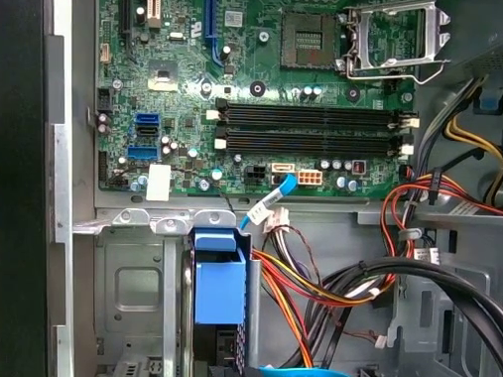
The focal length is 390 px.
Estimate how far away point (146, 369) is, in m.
0.296
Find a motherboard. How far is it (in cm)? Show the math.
Pixel: (224, 86)
Edges: (97, 94), (413, 94)
Span in pixels = 413 - 97 = 316 px
Physical span ~ 24.5 cm
Distance = focal length * physical span / span in pixels = 390 * 24.5 / 316 = 30.2 cm
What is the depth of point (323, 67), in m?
0.302
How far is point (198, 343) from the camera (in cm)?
17.2
